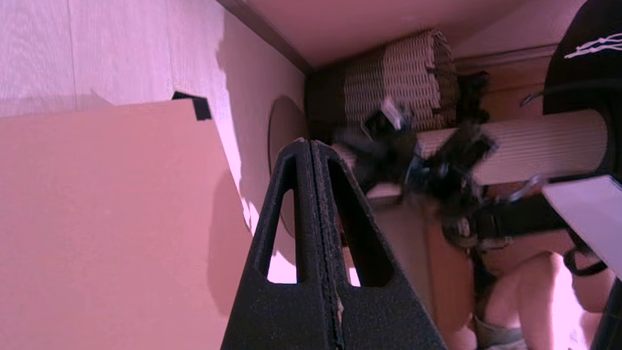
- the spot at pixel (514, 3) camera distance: 952 mm.
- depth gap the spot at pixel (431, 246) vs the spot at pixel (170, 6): 659 mm.
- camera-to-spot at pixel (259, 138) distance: 844 mm.
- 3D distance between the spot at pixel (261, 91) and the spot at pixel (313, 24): 197 mm.
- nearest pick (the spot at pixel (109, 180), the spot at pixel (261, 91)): The spot at pixel (109, 180).
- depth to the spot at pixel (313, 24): 931 mm.
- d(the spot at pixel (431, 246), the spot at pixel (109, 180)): 1081 mm.
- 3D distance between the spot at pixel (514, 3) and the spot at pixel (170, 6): 740 mm.
